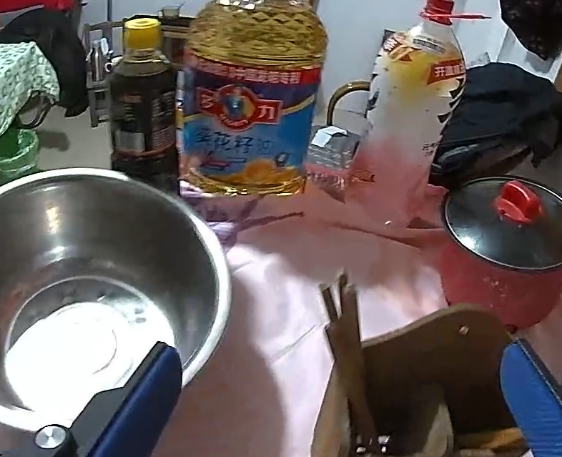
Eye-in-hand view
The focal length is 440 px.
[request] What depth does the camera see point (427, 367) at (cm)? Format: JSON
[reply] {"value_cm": 26.7}
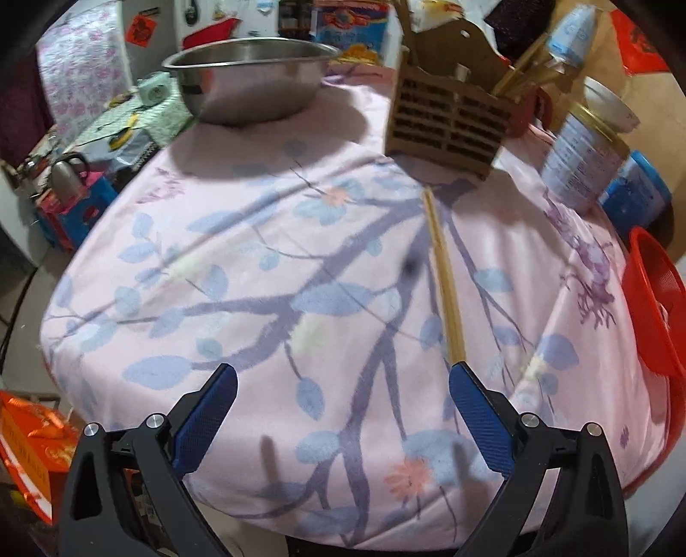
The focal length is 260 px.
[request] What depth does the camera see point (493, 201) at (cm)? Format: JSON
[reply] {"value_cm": 27.0}
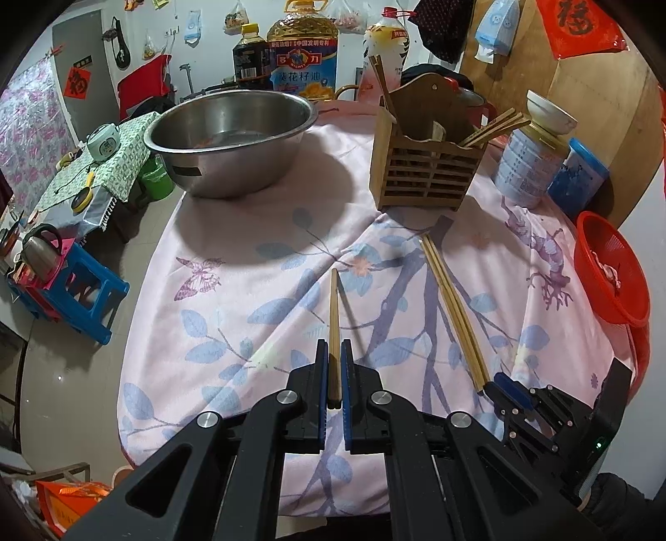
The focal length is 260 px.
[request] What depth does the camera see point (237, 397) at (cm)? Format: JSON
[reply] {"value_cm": 21.2}
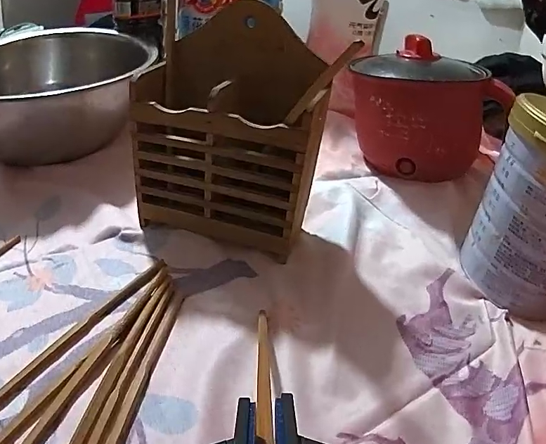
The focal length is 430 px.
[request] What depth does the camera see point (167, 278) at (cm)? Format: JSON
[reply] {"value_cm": 33.0}
